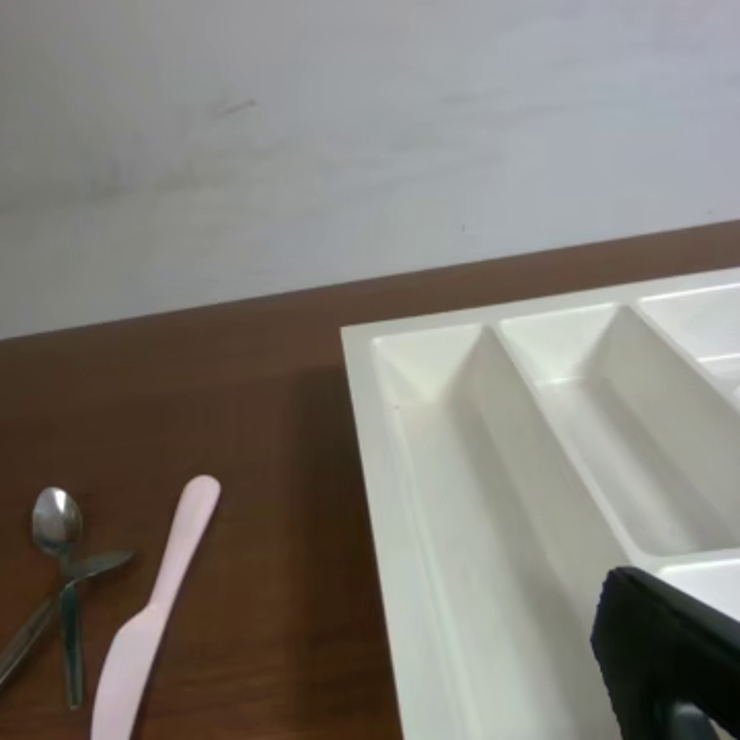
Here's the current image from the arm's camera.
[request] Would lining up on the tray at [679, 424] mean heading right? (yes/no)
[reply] Yes.
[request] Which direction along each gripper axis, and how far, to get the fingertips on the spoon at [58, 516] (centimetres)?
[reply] Left by 12.6 centimetres; down by 16.2 centimetres; forward by 22.4 centimetres.
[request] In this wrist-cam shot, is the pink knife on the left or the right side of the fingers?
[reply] Left.
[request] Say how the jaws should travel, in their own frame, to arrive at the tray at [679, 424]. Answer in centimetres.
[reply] Right by 20.3 centimetres; down by 10.3 centimetres; forward by 22.5 centimetres.
